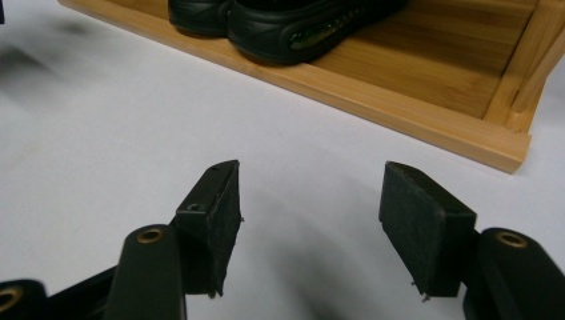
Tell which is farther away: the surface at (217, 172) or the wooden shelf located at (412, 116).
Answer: the wooden shelf located at (412, 116)
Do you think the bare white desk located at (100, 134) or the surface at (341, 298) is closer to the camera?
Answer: the surface at (341, 298)
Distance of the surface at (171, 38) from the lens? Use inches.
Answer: 9.5 inches
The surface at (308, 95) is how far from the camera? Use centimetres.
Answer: 18.6 centimetres
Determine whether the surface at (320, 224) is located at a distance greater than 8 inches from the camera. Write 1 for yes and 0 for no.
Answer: 0
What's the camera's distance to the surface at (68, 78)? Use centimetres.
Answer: 24.2 centimetres
